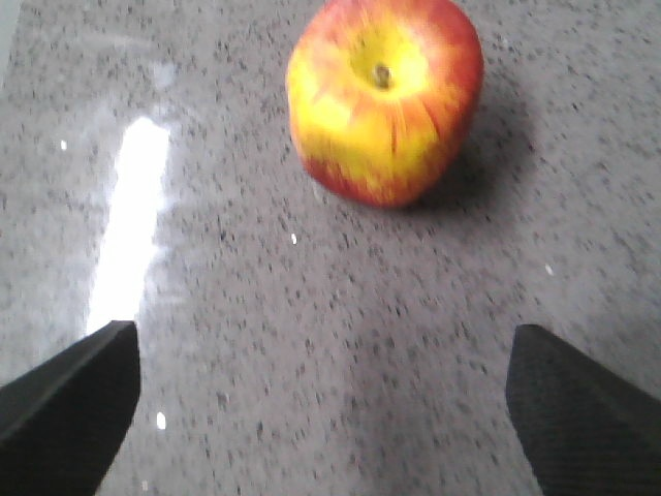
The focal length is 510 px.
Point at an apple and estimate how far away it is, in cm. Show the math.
Location: (387, 98)
Endpoints: (288, 103), (476, 103)
Size in pixels = 476 - 288 = 188 px
True size ~ 6.0 cm
Depth = focal length * true size / size in pixels = 510 * 6.0 / 188 = 16.3 cm
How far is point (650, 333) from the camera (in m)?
0.20
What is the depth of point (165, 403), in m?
0.21
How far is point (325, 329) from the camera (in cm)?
20.6
